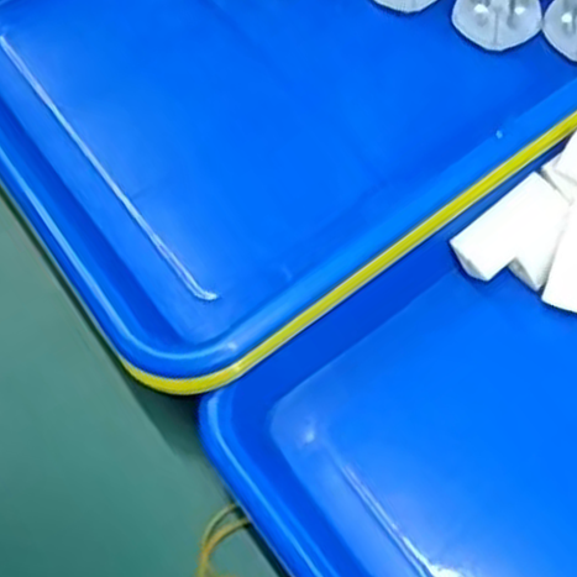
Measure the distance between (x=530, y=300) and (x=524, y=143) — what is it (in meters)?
0.060

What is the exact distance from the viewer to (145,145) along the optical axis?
39.4cm

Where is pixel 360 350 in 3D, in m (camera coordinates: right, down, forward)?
(0.027, 0.023, 0.346)

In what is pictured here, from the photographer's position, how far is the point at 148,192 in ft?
1.253

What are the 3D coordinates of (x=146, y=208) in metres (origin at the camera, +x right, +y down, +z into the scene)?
(-0.058, -0.033, 0.378)

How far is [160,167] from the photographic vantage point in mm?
388

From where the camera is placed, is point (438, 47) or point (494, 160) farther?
point (438, 47)

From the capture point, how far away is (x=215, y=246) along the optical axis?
1.197ft

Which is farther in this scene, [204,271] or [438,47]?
[438,47]

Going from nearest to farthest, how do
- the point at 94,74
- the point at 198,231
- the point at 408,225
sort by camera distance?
the point at 408,225, the point at 198,231, the point at 94,74

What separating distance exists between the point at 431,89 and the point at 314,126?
0.055 m

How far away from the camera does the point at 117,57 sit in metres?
0.413

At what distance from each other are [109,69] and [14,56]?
0.150ft

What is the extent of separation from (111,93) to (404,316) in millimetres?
166

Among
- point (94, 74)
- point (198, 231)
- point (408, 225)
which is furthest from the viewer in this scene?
point (94, 74)

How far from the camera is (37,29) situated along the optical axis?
426mm

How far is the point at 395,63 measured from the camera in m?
0.400

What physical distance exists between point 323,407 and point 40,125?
0.173 meters

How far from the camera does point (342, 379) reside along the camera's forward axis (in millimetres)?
345

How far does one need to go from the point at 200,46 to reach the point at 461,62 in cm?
12.0

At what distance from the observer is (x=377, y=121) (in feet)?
1.255

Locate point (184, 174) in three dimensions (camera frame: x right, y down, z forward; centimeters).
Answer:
(-4.3, -4.8, 38.5)

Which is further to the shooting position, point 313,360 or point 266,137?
point 266,137
